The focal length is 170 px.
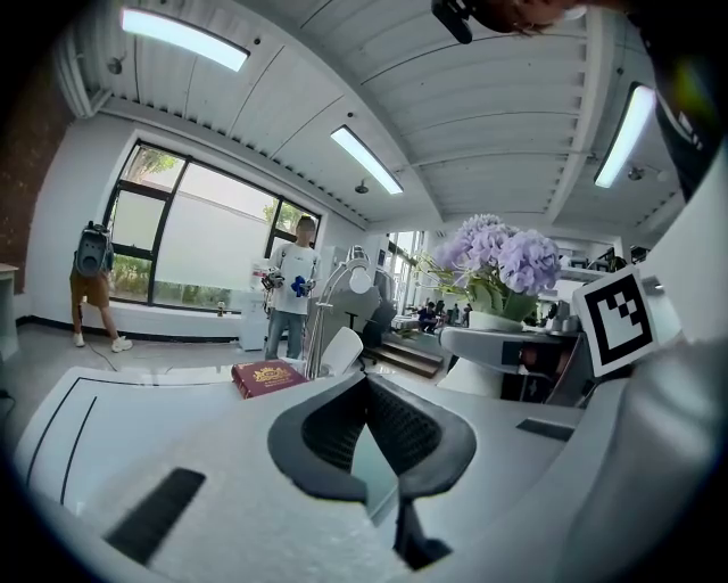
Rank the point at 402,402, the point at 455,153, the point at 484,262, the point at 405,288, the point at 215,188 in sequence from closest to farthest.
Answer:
1. the point at 402,402
2. the point at 484,262
3. the point at 455,153
4. the point at 215,188
5. the point at 405,288

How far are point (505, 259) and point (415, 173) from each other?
2382 mm

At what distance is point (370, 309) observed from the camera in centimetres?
318.4

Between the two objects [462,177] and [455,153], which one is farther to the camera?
[462,177]

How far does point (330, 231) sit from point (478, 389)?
3604 millimetres

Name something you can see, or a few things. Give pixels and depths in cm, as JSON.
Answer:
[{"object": "flower", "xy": [496, 253], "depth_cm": 10.5}]

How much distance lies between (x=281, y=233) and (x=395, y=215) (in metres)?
2.37

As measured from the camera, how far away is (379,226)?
3.90 metres

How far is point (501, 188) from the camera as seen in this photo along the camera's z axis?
1.89 meters

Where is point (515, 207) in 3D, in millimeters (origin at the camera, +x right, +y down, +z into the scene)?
(2520, -1361, 2146)

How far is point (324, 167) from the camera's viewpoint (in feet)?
7.63

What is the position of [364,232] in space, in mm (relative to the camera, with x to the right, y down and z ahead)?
(9, -1415, 4158)

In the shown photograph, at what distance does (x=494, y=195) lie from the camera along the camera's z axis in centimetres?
207.6

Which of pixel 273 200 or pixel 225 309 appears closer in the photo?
pixel 225 309

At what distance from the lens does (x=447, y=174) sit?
1986 millimetres

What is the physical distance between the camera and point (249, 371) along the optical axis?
38.5cm

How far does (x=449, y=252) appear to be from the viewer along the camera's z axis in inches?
6.15

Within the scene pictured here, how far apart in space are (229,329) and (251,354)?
1.824 ft
